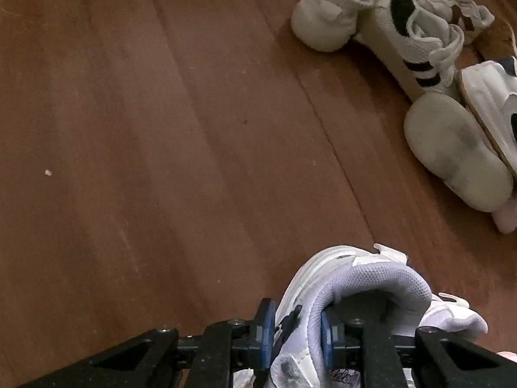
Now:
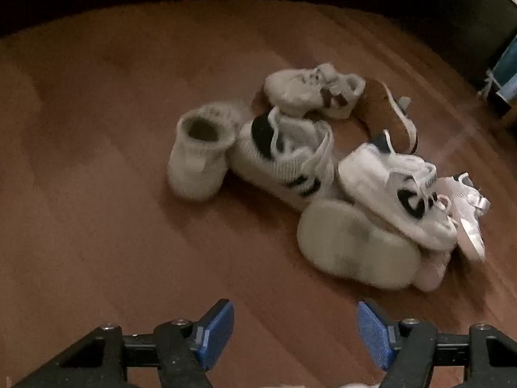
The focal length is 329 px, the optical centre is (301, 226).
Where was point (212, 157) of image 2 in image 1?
[347, 11]
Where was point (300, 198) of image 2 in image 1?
[417, 86]
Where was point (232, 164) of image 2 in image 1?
[360, 29]
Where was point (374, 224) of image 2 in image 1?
[481, 137]
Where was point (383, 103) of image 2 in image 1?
[505, 44]
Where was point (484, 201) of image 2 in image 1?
out of view
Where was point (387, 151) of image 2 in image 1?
[512, 74]
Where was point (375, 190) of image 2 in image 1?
[492, 105]
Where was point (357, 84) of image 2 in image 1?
[487, 16]
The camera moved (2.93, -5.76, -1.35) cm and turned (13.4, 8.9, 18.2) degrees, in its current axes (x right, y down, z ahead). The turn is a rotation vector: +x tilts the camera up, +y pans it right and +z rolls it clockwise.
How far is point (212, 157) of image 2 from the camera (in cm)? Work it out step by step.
Same point in image 1: (347, 11)
Lens distortion: too large to triangulate
Estimated depth ≈ 27.1 cm
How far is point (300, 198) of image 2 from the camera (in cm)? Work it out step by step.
Same point in image 1: (417, 86)
Lens distortion: too large to triangulate
Estimated depth ≈ 32.9 cm
